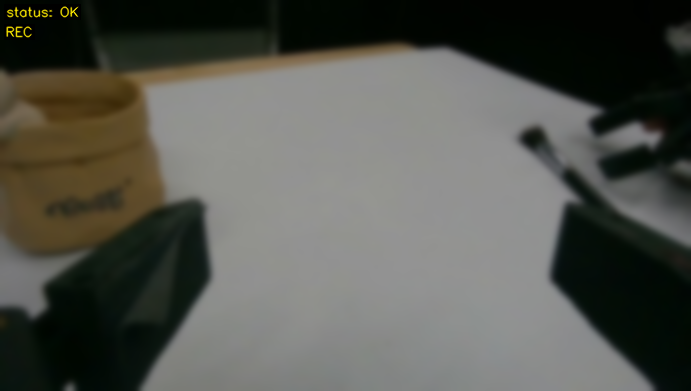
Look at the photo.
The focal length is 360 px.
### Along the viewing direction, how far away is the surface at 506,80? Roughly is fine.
56 centimetres

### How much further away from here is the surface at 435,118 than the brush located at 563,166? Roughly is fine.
7 centimetres

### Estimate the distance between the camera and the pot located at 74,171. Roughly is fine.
17 centimetres

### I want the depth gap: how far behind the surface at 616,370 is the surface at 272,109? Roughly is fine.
18 centimetres

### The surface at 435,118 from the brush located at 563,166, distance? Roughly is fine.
14 centimetres

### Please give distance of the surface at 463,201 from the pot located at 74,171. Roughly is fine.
26 centimetres

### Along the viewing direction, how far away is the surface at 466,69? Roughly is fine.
58 centimetres

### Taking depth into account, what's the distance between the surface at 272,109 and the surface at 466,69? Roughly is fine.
36 centimetres

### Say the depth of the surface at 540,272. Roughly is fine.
23 centimetres

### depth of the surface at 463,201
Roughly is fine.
29 centimetres

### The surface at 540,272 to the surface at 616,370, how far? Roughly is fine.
7 centimetres

